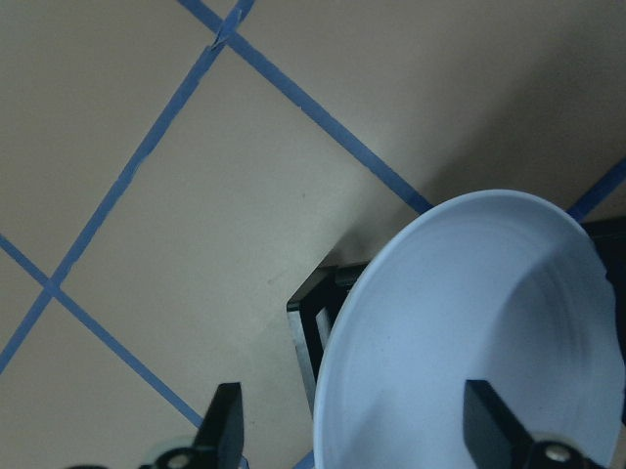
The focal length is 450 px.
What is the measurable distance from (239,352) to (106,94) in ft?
0.67

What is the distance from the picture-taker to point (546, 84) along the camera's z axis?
0.26m

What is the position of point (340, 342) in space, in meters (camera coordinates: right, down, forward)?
(0.011, 0.046, 0.197)

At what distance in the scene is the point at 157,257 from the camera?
32.9 centimetres

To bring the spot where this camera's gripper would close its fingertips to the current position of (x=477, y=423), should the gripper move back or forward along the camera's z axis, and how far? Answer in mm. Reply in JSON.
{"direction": "back", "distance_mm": 25}

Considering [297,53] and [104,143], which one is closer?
[297,53]

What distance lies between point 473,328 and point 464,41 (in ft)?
0.54

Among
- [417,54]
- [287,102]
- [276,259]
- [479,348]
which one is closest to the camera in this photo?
[479,348]

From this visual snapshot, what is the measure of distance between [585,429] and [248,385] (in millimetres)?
215

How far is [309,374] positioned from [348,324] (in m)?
0.05

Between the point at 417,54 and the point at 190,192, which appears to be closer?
the point at 417,54

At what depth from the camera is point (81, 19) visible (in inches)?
12.08

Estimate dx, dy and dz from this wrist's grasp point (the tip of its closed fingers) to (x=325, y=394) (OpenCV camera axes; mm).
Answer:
(-8, 10, 33)

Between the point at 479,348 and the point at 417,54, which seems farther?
the point at 417,54

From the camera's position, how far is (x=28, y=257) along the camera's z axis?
351mm

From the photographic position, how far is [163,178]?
31.6 cm

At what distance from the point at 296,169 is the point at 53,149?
183 mm

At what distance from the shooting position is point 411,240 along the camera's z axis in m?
0.20

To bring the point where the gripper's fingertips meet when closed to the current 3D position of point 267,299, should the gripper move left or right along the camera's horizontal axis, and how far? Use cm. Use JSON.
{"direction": "left", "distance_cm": 4.6}

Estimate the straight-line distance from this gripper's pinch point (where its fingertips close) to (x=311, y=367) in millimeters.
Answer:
71

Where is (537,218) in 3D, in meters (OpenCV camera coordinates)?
(0.109, -0.009, 0.222)

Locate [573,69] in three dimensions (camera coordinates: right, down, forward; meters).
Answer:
(0.145, -0.094, 0.254)

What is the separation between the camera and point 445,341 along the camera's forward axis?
241 mm

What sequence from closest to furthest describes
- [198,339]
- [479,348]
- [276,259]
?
1. [479,348]
2. [276,259]
3. [198,339]

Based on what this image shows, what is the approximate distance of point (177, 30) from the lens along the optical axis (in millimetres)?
296

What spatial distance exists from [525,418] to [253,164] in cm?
22.4

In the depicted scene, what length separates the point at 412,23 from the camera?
267mm
